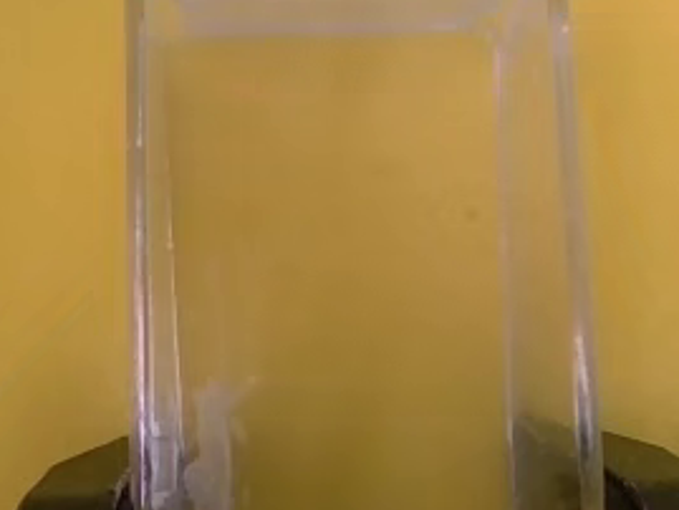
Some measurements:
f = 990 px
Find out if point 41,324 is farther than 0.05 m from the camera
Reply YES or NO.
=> YES
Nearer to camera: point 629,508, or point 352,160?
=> point 629,508
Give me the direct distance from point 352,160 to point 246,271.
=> about 0.015 m
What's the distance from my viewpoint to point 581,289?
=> about 0.088 m
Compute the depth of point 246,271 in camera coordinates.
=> about 0.098 m
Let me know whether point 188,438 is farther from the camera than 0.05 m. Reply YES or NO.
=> YES
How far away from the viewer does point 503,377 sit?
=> about 0.098 m
